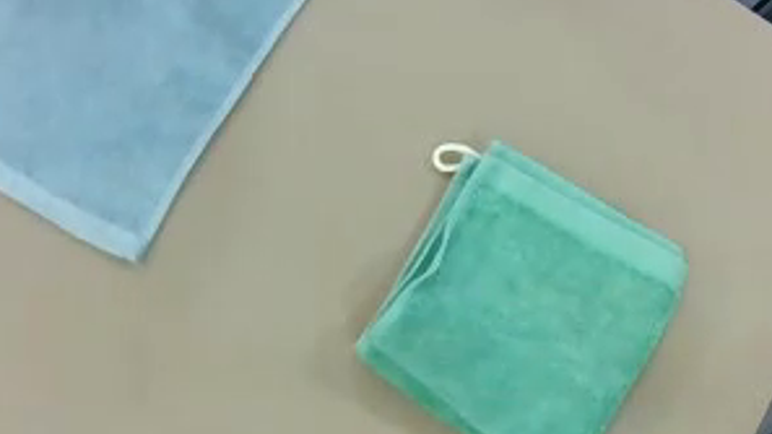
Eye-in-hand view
**Judging by true size rather than image size, which is smaller: the mint green towel seen at (523, 318) or the blue-grey towel seen at (79, 1)?
(A) the mint green towel
(B) the blue-grey towel**
A

**To bring the blue-grey towel seen at (79, 1) to the mint green towel seen at (523, 318), should the robot move it toward the left or the right side of the image?
(A) right
(B) left**
A

**is the blue-grey towel seen at (79, 1) down or up from the mint green towel seen at (523, 318) in the photo? choose one
(A) down
(B) up**
B

